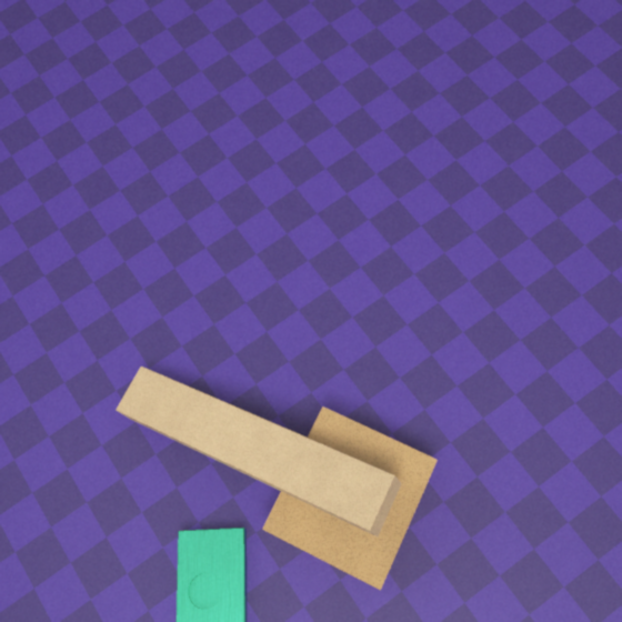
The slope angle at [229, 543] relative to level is 0°.
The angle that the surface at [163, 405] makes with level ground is 15°.
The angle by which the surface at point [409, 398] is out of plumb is 90°.
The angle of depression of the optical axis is 69°.
